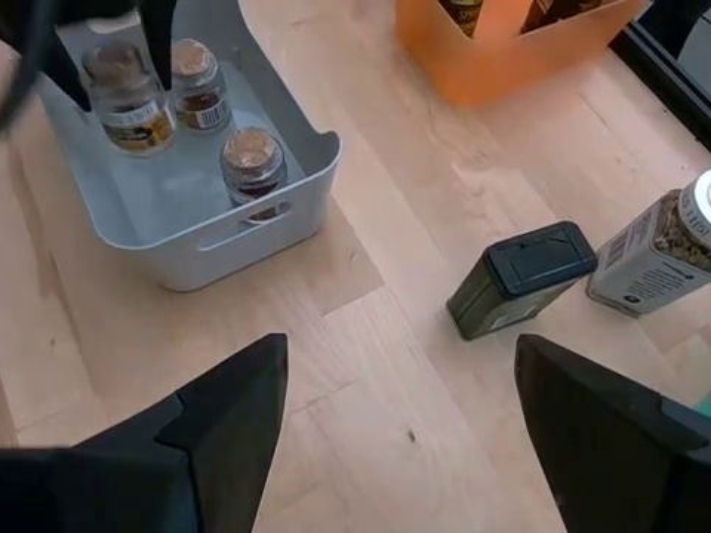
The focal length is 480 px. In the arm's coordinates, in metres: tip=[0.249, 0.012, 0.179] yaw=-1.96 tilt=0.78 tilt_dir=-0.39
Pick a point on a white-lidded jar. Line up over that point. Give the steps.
White-lidded jar: at (680, 236)
Where the gripper would land: (371, 431)
Error right in the picture ≈ 0.162 m
Error up in the picture ≈ 0.092 m
Picture right, in the arm's axes = (cos(yaw), sin(yaw)) = (cos(-1.96), sin(-1.96)) = (-0.379, -0.925)
Picture up, in the arm's axes = (-sin(yaw), cos(yaw)) = (0.925, -0.379)
Move = error right × picture right + error up × picture up = 0.162 × (-0.379, -0.925) + 0.092 × (0.925, -0.379) = (0.024, -0.185) m
Goal = tip + move = (0.249, 0.012) + (0.024, -0.185) = (0.273, -0.173) m
Length of the move = √(0.024² + (-0.185)²) = 0.187 m
Lined up to begin with (within 0.02 m)? 0.187 ≥ 0.02, so no
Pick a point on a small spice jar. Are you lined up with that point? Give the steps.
Small spice jar: at (123, 101)
Where the gripper would land: (371, 431)
Error right in the picture ≈ -0.136 m
Error up in the picture ≈ 0.157 m
Picture right, in the arm's axes = (cos(yaw), sin(yaw)) = (cos(-1.96), sin(-1.96)) = (-0.379, -0.925)
Picture up, in the arm's axes = (-sin(yaw), cos(yaw)) = (0.925, -0.379)
Move = error right × picture right + error up × picture up = -0.136 × (-0.379, -0.925) + 0.157 × (0.925, -0.379) = (0.197, 0.066) m
Goal = tip + move = (0.249, 0.012) + (0.197, 0.066) = (0.446, 0.078) m
Length of the move = √(0.197² + 0.066²) = 0.208 m
Lined up (within 0.02 m)? 0.208 ≥ 0.02, so no
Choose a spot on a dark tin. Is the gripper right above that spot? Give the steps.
Dark tin: at (520, 277)
Where the gripper would land: (371, 431)
Error right in the picture ≈ 0.073 m
Error up in the picture ≈ 0.068 m
Picture right, in the arm's axes = (cos(yaw), sin(yaw)) = (cos(-1.96), sin(-1.96)) = (-0.379, -0.925)
Picture up, in the arm's axes = (-sin(yaw), cos(yaw)) = (0.925, -0.379)
Move = error right × picture right + error up × picture up = 0.073 × (-0.379, -0.925) + 0.068 × (0.925, -0.379) = (0.035, -0.093) m
Goal = tip + move = (0.249, 0.012) + (0.035, -0.093) = (0.284, -0.081) m
Length of the move = √(0.035² + (-0.093)²) = 0.099 m
Lined up (within 0.02 m)? 0.099 ≥ 0.02, so no
